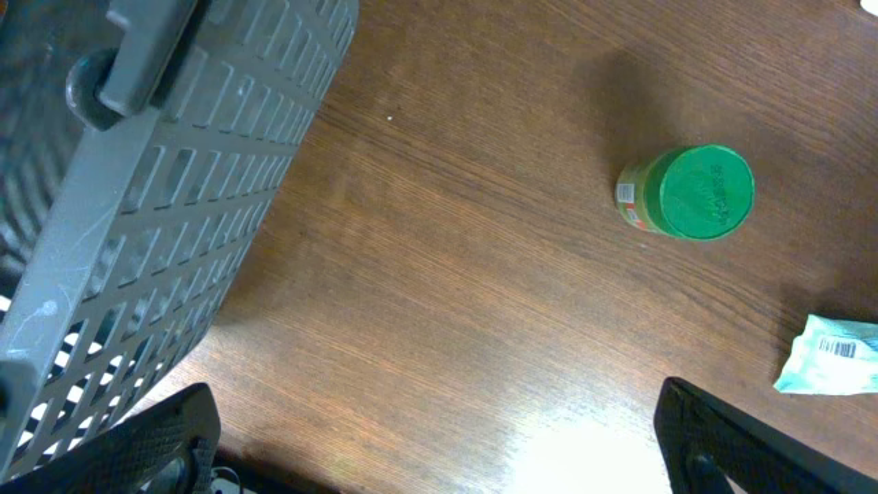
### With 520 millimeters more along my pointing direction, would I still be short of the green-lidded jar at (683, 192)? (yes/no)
No.

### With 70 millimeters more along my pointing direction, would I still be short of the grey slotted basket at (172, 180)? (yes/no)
Yes.

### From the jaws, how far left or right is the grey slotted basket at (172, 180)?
111 millimeters left or so.

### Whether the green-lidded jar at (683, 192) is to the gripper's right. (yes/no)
Yes.

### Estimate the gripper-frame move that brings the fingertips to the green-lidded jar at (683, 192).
It's 166 millimeters right, 27 millimeters down and 220 millimeters forward.

